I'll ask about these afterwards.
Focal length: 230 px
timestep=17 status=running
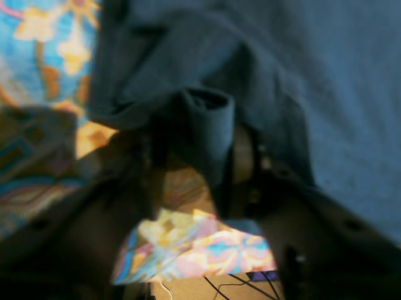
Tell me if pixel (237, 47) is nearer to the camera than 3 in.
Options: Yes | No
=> No
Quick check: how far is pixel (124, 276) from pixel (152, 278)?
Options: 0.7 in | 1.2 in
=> 0.7 in
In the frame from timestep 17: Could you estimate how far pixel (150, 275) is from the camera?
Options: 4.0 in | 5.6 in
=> 5.6 in
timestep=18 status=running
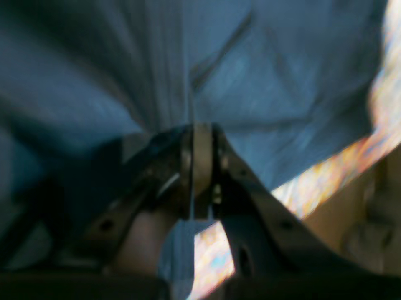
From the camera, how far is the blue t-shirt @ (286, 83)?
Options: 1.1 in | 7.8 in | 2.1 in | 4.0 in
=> 7.8 in
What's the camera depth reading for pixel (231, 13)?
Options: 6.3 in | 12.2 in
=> 6.3 in
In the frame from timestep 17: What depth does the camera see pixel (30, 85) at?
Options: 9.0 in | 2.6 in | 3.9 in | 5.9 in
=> 3.9 in
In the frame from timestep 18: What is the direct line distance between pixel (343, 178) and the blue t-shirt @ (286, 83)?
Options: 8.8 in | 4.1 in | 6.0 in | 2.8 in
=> 6.0 in
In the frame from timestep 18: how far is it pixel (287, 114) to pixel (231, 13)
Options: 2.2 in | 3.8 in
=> 3.8 in
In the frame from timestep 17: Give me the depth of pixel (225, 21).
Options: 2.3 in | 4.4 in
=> 4.4 in
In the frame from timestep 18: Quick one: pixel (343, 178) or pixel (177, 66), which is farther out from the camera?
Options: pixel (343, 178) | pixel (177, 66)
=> pixel (343, 178)
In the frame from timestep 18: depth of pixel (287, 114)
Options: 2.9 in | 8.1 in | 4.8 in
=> 8.1 in
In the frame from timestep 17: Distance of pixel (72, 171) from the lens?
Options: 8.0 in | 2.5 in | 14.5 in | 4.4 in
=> 4.4 in
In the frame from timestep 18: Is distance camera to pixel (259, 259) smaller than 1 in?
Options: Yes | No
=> No
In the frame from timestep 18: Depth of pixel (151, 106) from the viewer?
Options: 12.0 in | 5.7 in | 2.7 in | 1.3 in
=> 5.7 in
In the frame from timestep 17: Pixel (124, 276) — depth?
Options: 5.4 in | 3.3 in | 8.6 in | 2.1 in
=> 5.4 in
